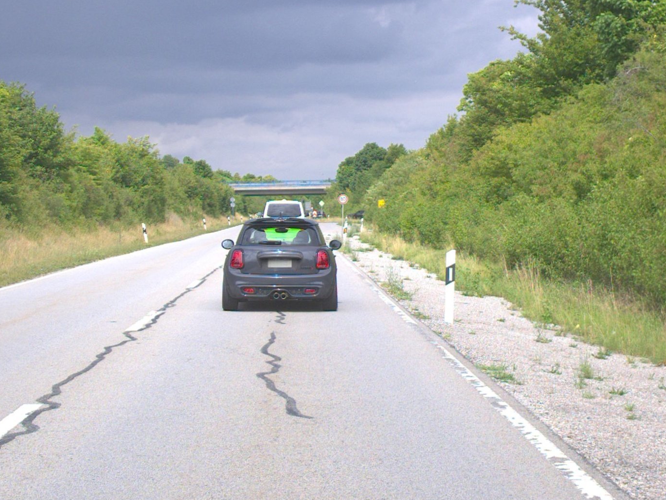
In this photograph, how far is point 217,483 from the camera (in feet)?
30.4

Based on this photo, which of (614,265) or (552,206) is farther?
(552,206)

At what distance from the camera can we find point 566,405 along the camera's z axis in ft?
43.7

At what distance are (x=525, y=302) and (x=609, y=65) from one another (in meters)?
29.2

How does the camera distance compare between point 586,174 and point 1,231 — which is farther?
point 1,231

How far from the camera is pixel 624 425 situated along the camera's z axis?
1215 cm

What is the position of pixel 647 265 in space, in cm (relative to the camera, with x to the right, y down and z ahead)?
(496, 23, 2620)

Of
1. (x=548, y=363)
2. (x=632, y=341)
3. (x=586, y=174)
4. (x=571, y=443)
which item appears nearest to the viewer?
(x=571, y=443)

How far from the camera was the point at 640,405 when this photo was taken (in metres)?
13.6

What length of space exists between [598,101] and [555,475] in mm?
40456

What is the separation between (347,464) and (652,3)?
134ft

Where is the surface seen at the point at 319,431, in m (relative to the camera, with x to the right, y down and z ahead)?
(-0.09, 1.25, 11.43)

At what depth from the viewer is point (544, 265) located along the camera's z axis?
1304 inches

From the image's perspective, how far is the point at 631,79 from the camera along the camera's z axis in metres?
49.0

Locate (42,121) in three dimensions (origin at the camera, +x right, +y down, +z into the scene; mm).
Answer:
(-12869, -5636, 73207)

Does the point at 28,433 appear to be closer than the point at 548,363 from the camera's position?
Yes

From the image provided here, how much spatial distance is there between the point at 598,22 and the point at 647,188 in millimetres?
29993

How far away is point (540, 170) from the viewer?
43.8 meters

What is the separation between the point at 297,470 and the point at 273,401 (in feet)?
11.4

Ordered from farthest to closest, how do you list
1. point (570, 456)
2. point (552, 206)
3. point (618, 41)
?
point (618, 41) > point (552, 206) > point (570, 456)

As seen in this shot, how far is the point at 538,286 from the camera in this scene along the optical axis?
32.6 m

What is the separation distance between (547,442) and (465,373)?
448 cm

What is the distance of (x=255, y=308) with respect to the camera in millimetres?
25576
